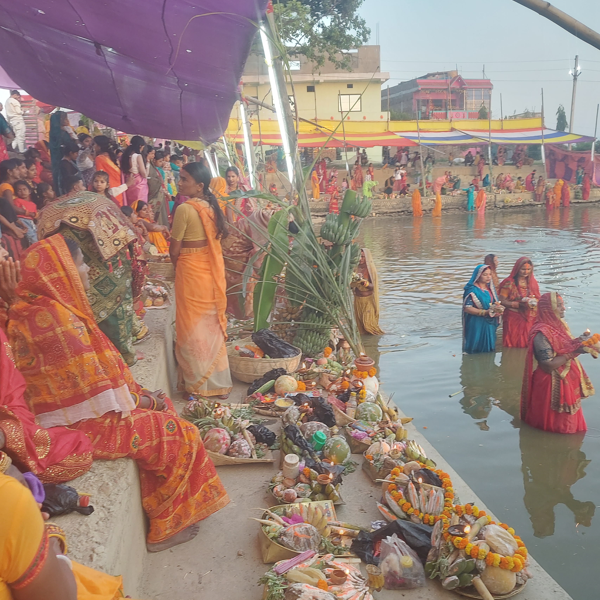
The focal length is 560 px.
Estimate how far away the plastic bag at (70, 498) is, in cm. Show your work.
Edges: (41, 507), (93, 510)
Real size ≈ 16.5 cm
Size in pixels = √((93 - 41)² + (510 - 507)²) = 52 px
Distance from the camera = focal length · real size / size in pixels = 560 · 16.5 / 52 = 177.7 cm
